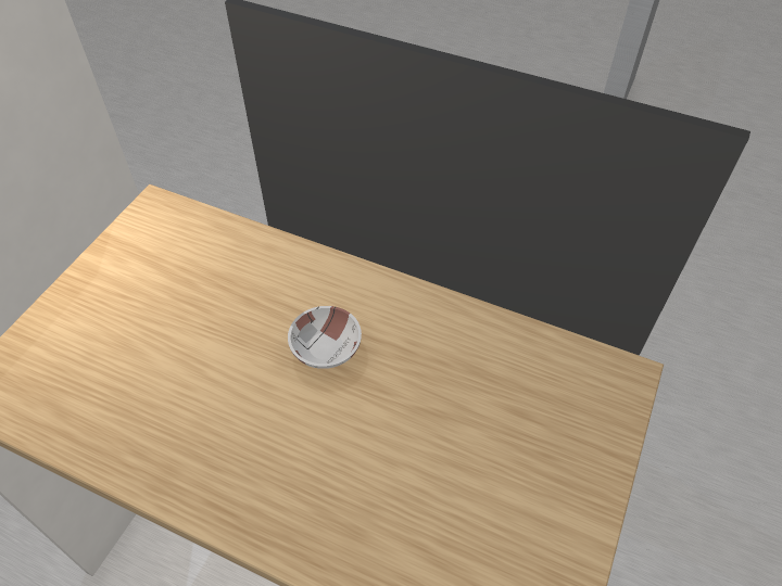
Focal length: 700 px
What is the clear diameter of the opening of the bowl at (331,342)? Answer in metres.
0.10m
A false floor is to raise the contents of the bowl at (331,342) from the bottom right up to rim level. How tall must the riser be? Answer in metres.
0.03m
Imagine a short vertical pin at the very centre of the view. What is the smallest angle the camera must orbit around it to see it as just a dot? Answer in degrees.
38 deg
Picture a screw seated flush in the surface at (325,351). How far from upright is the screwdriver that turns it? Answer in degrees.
0 deg
